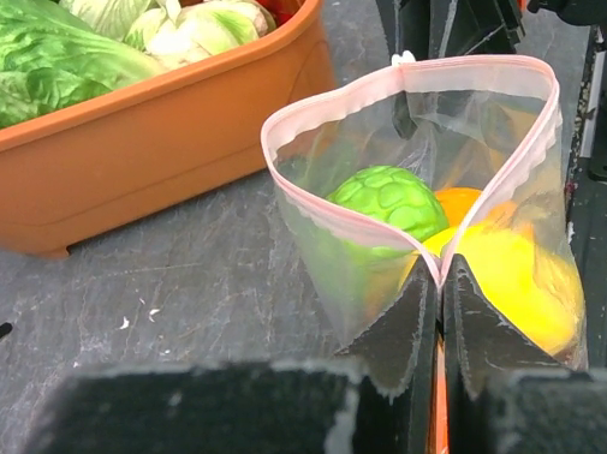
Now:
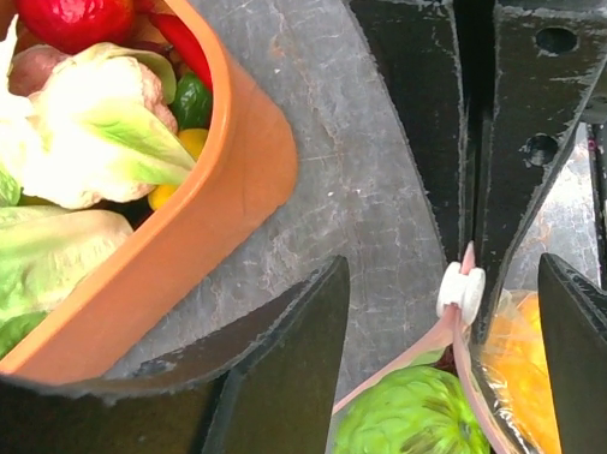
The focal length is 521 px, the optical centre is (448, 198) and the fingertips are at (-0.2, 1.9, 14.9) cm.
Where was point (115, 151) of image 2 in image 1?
[219, 33]
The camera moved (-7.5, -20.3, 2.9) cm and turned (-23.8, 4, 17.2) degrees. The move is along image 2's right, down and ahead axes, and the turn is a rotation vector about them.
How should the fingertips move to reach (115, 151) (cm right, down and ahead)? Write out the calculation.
Same point in image 1: (219, 33)
Lens distortion: small
With the camera's turn undone = (219, 33) rotated by (23.8, -4, -17.2) degrees = (26, -156)
Shift in y = -156 - 151 = -307 px
Pixels from centre = -156 - 198 = -354 px
Depth = (focal length × move down - pixels from centre × move ahead) / shift = (521 × (-20.3) - (-354) × 2.9) / (-307) = (-10576.3 - (-1026.6)) / (-307) = -9549.7 / (-307) = 31.1 cm
Right of the camera ≈ -20.0 cm
Down from the camera ≈ -2.8 cm
Offset = (right, down, depth) - fingertips = (-20.0, -2.8, 31.1) - (-0.2, 1.9, 14.9) = (-19.8, -4.7, 16.2) cm
Between the fingers? no
